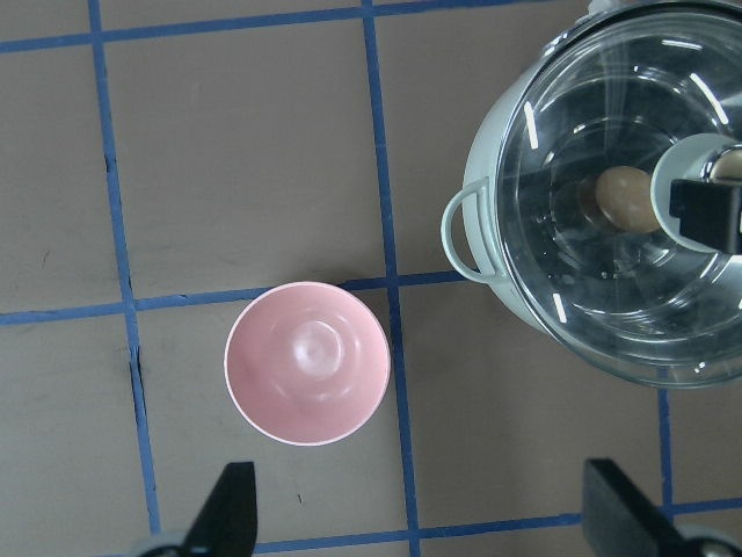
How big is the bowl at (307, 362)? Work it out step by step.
True span ~ 13.4 cm
Edges: (224, 363), (390, 363)
Span in the image = 390 - 224 = 166 px
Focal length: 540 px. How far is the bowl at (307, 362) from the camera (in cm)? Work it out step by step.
Depth = focal length * true span / span in the image = 540 * 13.4 / 166 = 43.6 cm
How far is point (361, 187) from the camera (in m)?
0.477
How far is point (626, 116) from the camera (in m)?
0.419
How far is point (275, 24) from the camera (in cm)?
46.8
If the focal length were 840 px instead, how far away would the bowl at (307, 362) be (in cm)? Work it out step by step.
Depth = focal length * true span / span in the image = 840 * 13.4 / 166 = 67.8 cm
